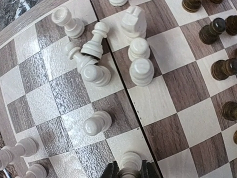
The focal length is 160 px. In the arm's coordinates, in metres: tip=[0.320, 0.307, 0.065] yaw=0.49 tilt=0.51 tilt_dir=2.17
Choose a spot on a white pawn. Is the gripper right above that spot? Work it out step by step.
White pawn: at (130, 162)
Where the gripper would land: (129, 169)
Offset right in the image ≈ 0.000 m
Offset up in the image ≈ -0.001 m
Image right, in the arm's axes = (cos(yaw), sin(yaw)) = (cos(0.49), sin(0.49)) = (0.882, 0.471)
Image up, in the arm's axes = (-sin(yaw), cos(yaw)) = (-0.471, 0.882)
Move = offset right * image right + offset up * image up = 0.000 * (0.882, 0.471) + (-0.001) * (-0.471, 0.882) = (0.000, -0.001) m
New position = tip + move = (0.320, 0.307) + (0.000, -0.001) = (0.320, 0.306) m
Distance to move = sqrt(0.000^2 + (-0.001)^2) = 0.001 m
Lined up (within 0.02 m)? 0.001 < 0.02, so yes
